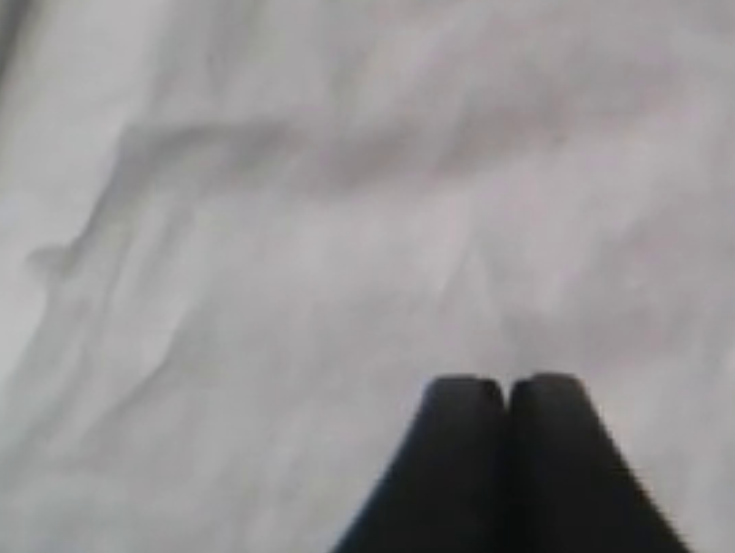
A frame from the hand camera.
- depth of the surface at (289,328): 0.305 metres
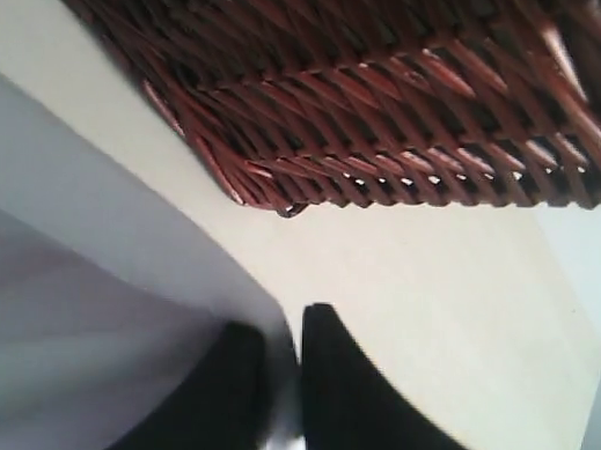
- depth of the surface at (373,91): 0.205 metres
